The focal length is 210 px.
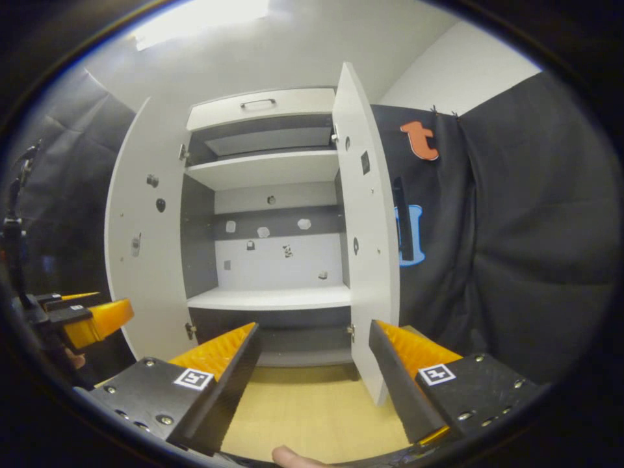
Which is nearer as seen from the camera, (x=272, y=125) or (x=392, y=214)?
(x=392, y=214)

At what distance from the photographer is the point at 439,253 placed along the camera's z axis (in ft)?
2.826

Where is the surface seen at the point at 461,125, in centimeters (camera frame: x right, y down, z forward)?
(87.9, -74.2, 82.9)

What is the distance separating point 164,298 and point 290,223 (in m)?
0.544

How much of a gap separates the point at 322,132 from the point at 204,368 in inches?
30.61

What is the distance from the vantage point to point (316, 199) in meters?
0.803

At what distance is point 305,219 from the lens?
2.630ft

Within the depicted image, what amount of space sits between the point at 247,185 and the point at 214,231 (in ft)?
0.802

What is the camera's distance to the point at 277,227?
31.45 inches

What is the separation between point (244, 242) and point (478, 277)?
1.141m

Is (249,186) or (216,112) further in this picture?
(249,186)

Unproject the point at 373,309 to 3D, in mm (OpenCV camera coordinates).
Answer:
(103, 143, 316)

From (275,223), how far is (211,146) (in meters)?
0.432

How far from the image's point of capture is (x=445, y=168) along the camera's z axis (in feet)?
2.813

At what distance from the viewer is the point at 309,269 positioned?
0.791 meters

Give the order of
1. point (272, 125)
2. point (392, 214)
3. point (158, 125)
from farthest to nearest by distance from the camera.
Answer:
1. point (272, 125)
2. point (158, 125)
3. point (392, 214)

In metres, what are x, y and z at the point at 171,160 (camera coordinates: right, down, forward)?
(-0.365, -0.221, 0.421)

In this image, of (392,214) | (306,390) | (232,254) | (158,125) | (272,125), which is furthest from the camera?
(232,254)

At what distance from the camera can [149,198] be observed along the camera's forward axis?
0.340m

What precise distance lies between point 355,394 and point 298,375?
207mm

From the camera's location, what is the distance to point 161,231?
0.390 m

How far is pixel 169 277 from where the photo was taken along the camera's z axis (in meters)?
0.402

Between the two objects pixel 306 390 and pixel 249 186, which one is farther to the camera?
pixel 249 186
